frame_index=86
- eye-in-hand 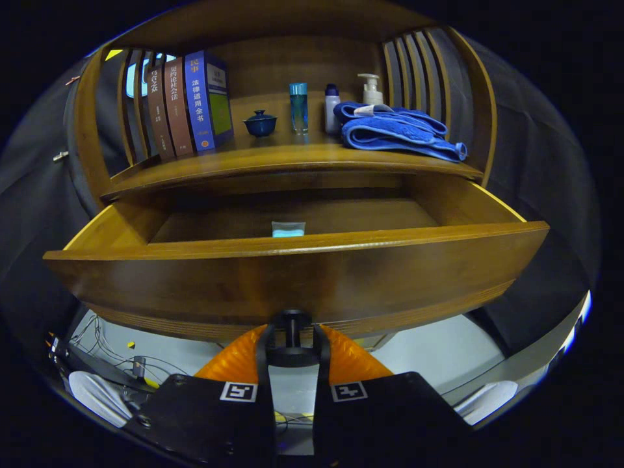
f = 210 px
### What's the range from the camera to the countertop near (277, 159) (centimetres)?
21.3cm

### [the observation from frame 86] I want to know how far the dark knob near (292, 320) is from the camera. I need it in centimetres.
12.7cm

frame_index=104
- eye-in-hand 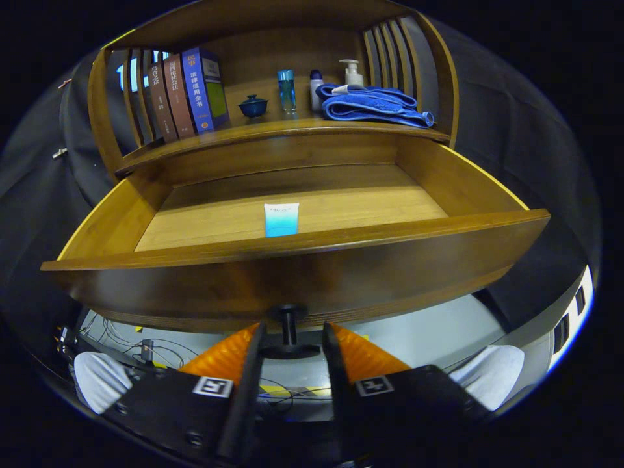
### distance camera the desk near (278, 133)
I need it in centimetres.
23.1cm

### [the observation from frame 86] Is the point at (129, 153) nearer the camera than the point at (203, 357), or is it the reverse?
the point at (129, 153)

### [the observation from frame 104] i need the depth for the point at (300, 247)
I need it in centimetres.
9.8cm

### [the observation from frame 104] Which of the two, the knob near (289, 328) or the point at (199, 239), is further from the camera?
the point at (199, 239)

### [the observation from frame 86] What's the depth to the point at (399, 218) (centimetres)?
31.6cm

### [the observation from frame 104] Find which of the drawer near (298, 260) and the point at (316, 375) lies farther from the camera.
the point at (316, 375)

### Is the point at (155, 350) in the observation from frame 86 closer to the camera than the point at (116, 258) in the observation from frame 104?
no

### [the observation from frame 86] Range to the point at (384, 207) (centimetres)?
34.3cm

